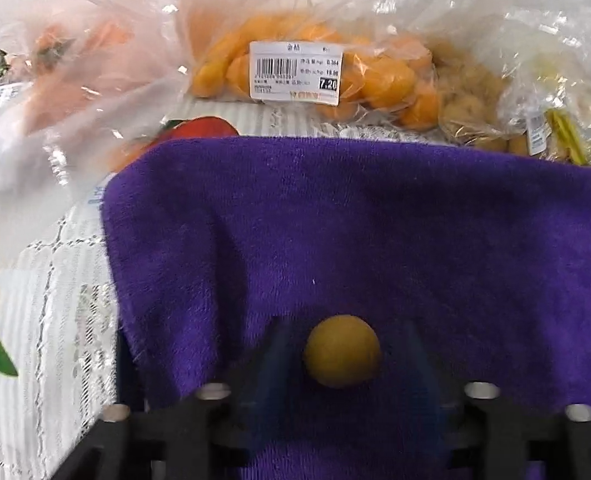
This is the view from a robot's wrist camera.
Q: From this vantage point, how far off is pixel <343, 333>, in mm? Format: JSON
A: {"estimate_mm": 116}
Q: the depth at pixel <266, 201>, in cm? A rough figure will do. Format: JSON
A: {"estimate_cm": 15}
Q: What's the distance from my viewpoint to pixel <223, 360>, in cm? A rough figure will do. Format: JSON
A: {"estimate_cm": 12}
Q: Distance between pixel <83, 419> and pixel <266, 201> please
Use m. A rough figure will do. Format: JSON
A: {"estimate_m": 0.13}
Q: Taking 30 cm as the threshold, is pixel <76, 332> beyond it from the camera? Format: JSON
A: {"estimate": false}
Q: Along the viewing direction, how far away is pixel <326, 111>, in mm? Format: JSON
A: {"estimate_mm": 191}
